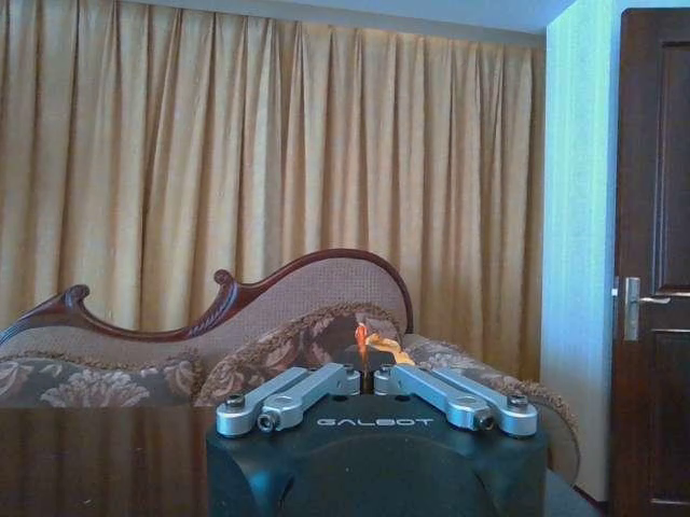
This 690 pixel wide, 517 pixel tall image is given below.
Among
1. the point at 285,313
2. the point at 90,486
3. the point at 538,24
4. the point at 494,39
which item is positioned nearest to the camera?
the point at 90,486

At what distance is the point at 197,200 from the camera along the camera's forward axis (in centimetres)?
224.8

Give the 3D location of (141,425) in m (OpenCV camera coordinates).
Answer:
(-0.242, 0.201, 0.510)

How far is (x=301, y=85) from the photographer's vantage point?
2353mm

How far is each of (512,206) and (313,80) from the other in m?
1.387

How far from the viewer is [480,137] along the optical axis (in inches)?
98.41

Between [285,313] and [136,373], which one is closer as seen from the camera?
[136,373]

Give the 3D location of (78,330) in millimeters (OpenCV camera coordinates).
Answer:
(-1021, 268, 1630)

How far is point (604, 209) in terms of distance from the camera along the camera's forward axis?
1699 millimetres

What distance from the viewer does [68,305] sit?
5.436 feet

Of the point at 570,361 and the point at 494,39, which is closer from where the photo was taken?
the point at 570,361

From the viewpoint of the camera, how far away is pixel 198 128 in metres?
2.252

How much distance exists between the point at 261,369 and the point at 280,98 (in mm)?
1545

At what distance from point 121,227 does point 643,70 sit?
2428 mm

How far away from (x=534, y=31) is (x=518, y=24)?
114mm

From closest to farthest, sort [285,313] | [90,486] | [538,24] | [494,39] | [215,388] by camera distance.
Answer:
[90,486] → [215,388] → [285,313] → [538,24] → [494,39]

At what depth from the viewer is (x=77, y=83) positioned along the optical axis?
7.101 feet

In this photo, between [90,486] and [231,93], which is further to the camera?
[231,93]

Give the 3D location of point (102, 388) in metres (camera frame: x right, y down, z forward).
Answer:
(-0.804, 0.431, 1.418)

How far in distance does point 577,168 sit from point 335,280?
1.187 metres

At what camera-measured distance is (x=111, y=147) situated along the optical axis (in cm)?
219.0

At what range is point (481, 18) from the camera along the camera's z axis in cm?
213.0

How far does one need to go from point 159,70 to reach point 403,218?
154.7 centimetres
